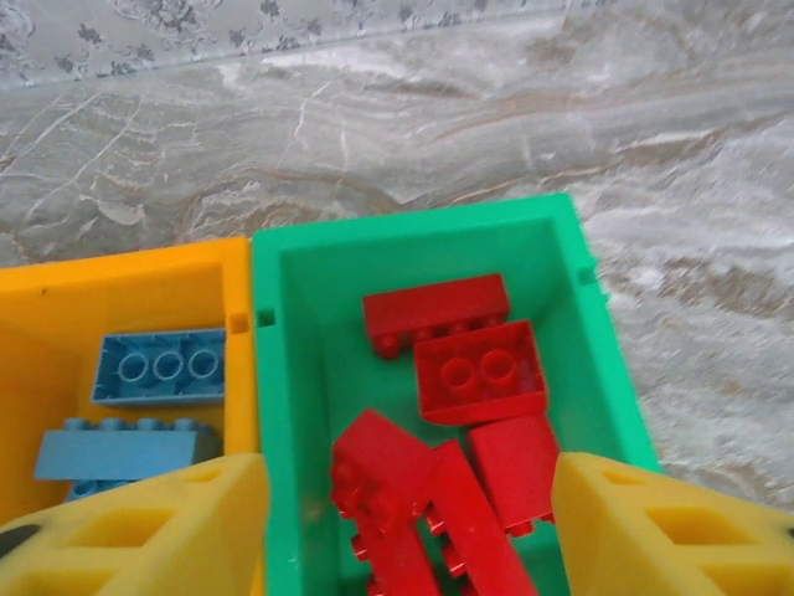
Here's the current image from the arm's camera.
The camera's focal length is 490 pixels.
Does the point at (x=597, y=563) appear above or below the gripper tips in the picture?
below
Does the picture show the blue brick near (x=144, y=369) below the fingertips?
no
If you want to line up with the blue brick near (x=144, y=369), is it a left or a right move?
left
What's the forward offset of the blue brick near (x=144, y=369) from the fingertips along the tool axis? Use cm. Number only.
11.7
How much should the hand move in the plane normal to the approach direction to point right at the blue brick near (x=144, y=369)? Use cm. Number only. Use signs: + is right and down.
[-12.2, 5.4]
